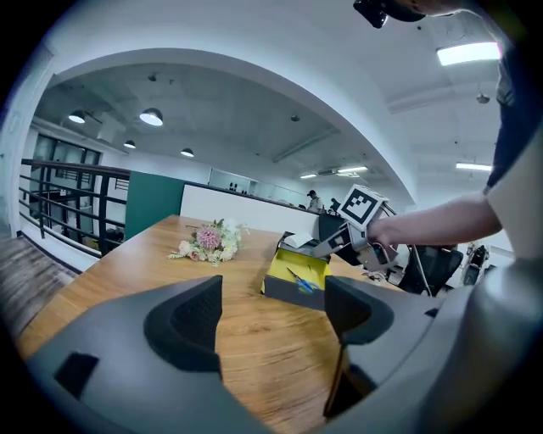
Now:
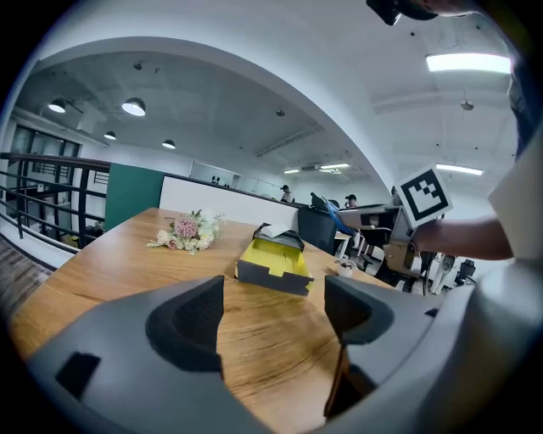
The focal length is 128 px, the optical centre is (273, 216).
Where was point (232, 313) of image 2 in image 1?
[261, 334]
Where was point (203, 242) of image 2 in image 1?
[226, 253]
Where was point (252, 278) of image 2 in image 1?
[279, 294]
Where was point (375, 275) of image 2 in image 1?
[398, 285]
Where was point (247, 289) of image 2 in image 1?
[275, 306]
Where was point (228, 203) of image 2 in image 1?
[248, 210]
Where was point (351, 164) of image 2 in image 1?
[369, 166]
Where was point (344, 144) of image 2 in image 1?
[361, 146]
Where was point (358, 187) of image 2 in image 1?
[377, 191]
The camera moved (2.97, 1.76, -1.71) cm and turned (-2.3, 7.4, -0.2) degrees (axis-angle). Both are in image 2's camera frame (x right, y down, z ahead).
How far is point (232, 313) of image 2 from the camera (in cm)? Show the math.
Same point in image 1: (261, 334)
Lens distortion: too large to triangulate
Depth ≈ 18.8 cm
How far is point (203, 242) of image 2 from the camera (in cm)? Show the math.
Same point in image 1: (226, 253)
Lens distortion: too large to triangulate
Depth ≈ 36.6 cm
